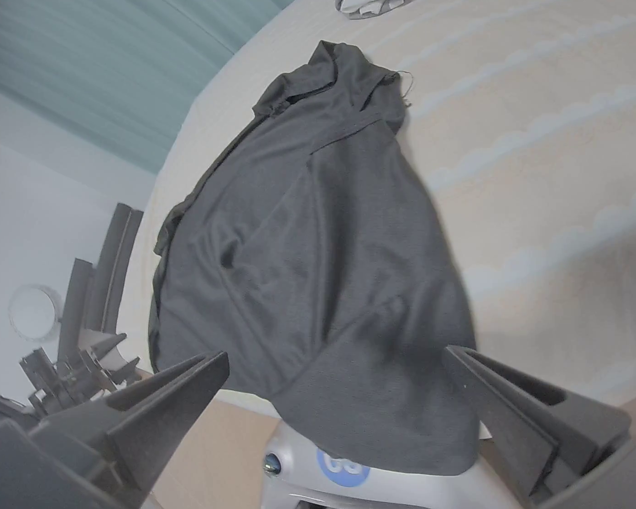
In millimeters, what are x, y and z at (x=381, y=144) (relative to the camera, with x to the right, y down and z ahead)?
(48, -83, 164)

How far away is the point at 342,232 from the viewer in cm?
18.0

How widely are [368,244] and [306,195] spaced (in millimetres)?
81

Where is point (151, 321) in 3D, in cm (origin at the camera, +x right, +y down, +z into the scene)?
(-34.4, 14.2, 42.5)

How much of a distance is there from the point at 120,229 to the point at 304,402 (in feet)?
8.409

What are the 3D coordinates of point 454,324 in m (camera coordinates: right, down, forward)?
(0.073, 0.039, 0.115)

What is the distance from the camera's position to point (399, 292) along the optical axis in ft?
0.458

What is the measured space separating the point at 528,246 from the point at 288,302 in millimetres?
173

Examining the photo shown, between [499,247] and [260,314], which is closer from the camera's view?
[499,247]

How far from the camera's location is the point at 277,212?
0.776 ft

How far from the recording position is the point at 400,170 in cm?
16.1

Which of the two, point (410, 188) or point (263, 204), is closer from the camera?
point (410, 188)

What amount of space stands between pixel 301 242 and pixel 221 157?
1.024 feet

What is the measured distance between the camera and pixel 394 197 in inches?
6.35

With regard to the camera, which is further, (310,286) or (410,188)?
(310,286)

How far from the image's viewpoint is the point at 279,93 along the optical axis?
0.303 meters

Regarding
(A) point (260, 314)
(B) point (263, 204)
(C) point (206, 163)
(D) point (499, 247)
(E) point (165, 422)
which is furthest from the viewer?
(C) point (206, 163)

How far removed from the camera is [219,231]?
0.320m

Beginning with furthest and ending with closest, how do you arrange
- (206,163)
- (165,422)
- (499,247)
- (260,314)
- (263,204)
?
(206,163) → (263,204) → (260,314) → (499,247) → (165,422)

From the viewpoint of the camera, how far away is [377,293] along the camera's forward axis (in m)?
0.149

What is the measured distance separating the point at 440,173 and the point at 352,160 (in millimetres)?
67

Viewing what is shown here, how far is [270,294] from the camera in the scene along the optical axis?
0.683 feet

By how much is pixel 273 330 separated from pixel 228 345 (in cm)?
8.1
